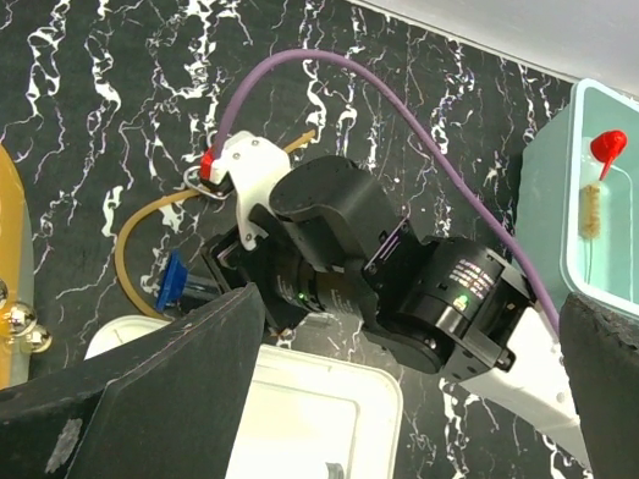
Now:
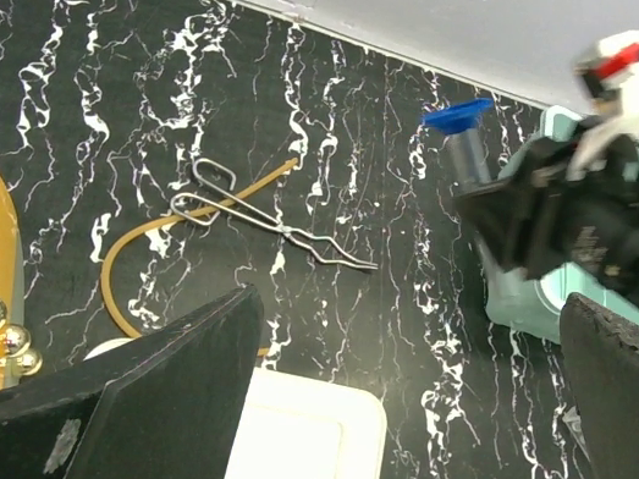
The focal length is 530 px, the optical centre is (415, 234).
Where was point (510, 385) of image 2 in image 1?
hidden
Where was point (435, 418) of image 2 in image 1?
[453, 402]
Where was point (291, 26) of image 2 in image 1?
out of view
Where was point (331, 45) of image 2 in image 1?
[352, 12]
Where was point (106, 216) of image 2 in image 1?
[118, 189]
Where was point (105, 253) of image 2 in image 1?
[119, 228]
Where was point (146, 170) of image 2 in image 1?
[158, 141]
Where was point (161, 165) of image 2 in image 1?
[175, 136]
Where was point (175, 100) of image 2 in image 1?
[189, 69]
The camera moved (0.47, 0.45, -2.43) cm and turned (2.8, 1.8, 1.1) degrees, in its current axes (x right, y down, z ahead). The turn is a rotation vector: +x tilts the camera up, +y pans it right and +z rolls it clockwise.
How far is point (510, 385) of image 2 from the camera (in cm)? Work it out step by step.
Same point in image 1: hidden, so can't triangulate
Estimated depth ~ 67.2 cm
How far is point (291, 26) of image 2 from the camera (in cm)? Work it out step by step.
Same point in image 1: out of view, so can't triangulate
Estimated depth ~ 72.6 cm
